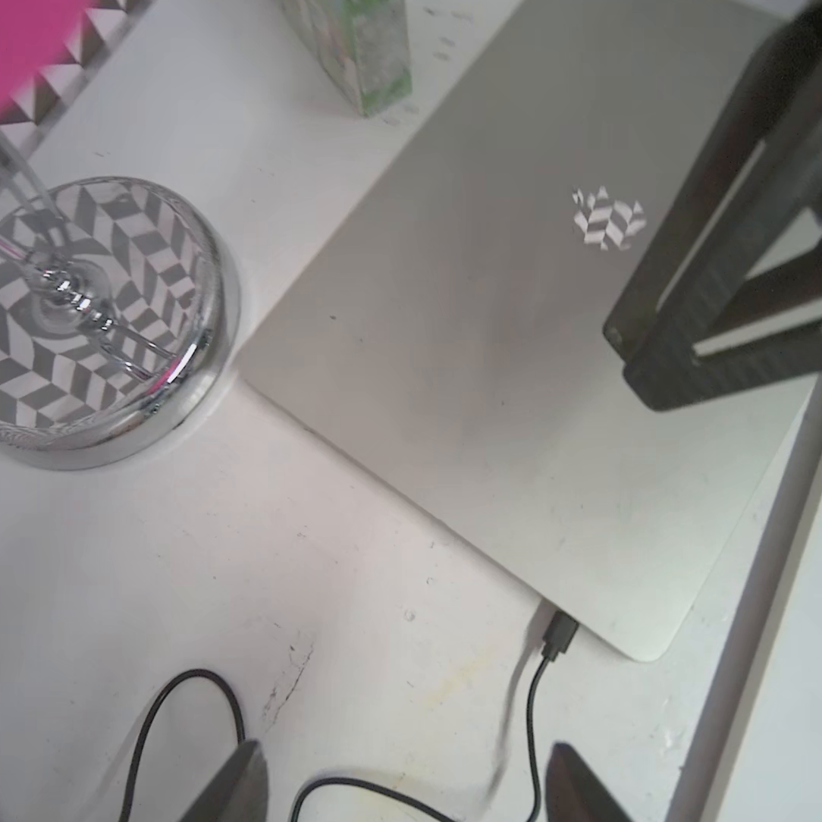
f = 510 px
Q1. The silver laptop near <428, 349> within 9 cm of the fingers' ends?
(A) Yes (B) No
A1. (B)

